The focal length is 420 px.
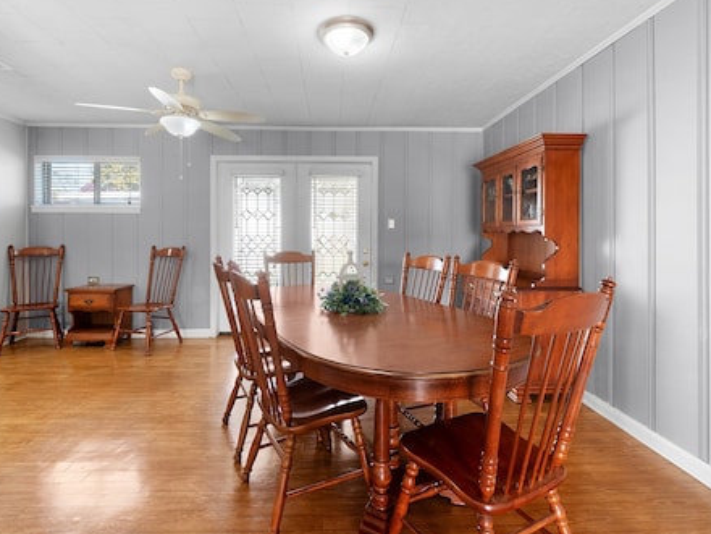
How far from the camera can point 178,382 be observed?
11.2 ft

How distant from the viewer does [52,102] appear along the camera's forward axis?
3.91m

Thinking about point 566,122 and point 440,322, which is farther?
point 566,122

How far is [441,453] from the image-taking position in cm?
145

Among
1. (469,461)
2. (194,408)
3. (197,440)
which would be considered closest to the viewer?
(469,461)

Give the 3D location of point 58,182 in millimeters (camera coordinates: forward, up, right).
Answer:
(4765, 1006, -3497)

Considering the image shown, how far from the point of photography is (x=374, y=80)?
339 cm

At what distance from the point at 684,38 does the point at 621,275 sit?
1.37m

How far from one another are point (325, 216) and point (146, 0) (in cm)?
297

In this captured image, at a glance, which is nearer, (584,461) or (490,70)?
(584,461)

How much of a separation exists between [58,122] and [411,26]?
14.1 feet

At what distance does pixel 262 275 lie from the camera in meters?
1.50

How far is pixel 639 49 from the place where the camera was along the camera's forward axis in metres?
2.50

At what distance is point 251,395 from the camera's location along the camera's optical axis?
2.21 metres

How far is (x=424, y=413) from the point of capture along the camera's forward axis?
117 inches

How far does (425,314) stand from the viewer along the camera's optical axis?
2.22m

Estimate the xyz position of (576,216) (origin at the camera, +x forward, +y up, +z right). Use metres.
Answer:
(3.13, 0.38, 1.60)

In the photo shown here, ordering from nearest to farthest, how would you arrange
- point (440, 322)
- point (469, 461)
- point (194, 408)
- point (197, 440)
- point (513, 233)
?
point (469, 461) < point (440, 322) < point (197, 440) < point (194, 408) < point (513, 233)

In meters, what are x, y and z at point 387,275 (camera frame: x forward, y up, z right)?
(5.04, -0.09, 0.36)

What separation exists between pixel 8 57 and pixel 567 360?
13.0 ft

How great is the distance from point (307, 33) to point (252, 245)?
9.10 feet

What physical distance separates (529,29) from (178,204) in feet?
12.9

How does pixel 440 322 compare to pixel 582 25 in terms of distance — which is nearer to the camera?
pixel 440 322
